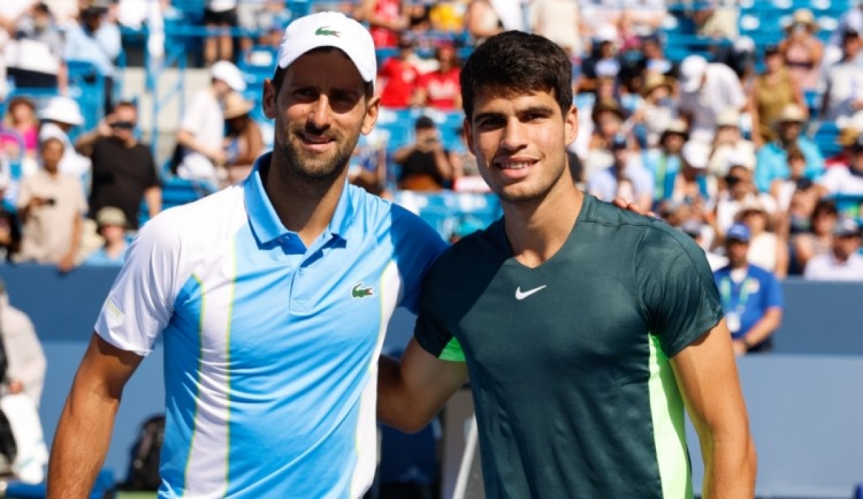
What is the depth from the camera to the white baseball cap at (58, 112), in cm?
1152.3
